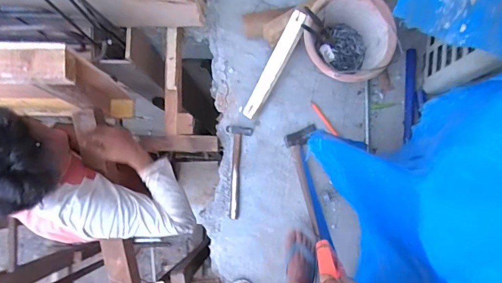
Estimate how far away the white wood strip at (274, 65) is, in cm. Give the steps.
Edge pixels: (303, 12), (248, 118)
Physical size across the view ≈ 35.2 cm
Apparent size = sqrt((303 - 248)^2 + (118 - 12)^2) = 119 px
Focal length ≈ 360 px
Depth = focal length * physical size / apparent size = 360 * 35.2 / 119 = 106.5 cm
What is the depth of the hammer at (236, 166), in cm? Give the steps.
Edge pixels: (235, 124), (235, 219)
Physical size across the view ≈ 29.7 cm
Apparent size = 219 - 124 = 95 px
Depth = focal length * physical size / apparent size = 360 * 29.7 / 95 = 112.5 cm
